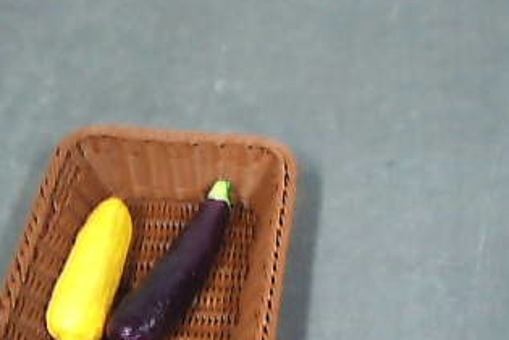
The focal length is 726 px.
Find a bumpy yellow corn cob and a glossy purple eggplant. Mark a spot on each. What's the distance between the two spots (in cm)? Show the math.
Bumpy yellow corn cob: at (91, 272), depth ~ 52.2 cm
Glossy purple eggplant: at (170, 272), depth ~ 52.9 cm
Difference across the image ~ 5.5 cm
Depth difference = 52.9 - 52.2 = 0.7 cm
Straight-line distance = sqrt(difference across the image**2 + depth difference**2) = sqrt(5.5**2 + 0.7**2) = 5.5 cm
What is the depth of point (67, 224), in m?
0.56
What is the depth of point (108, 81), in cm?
70.4
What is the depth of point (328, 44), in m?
0.75
